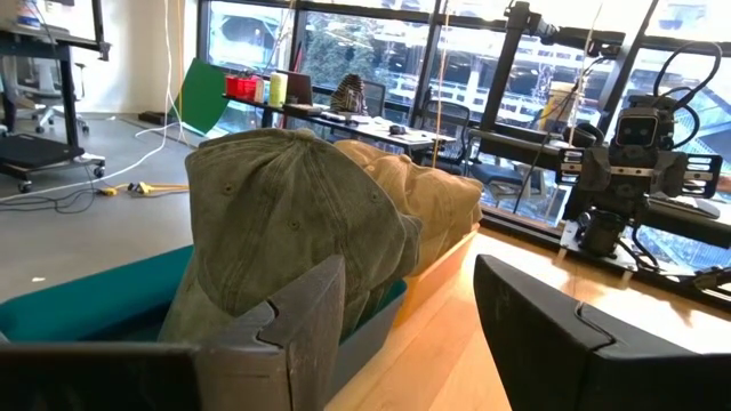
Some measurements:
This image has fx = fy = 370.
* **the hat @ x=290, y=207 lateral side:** Left
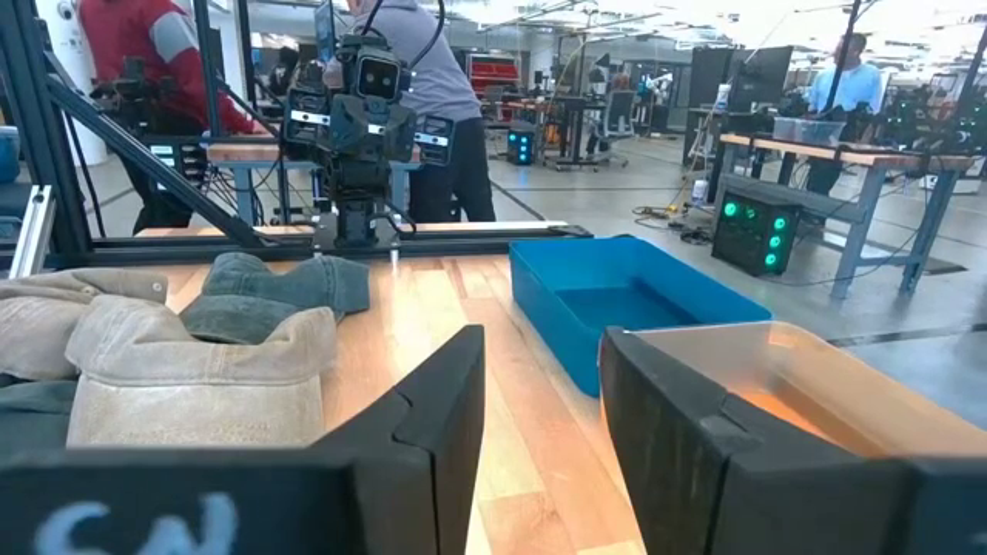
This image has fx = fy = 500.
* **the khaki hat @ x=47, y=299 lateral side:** Left
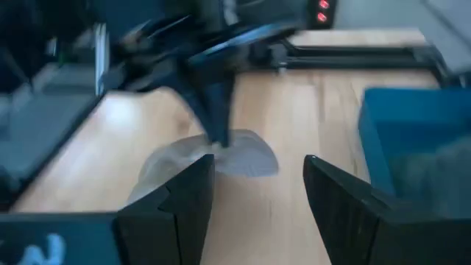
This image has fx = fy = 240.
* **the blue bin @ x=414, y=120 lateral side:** Right
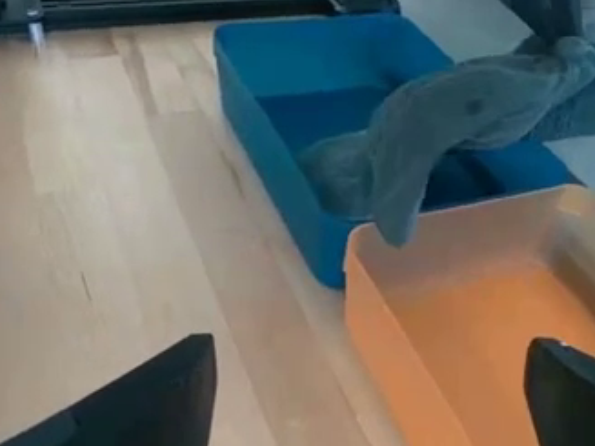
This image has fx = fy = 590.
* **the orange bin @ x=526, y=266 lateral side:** Right
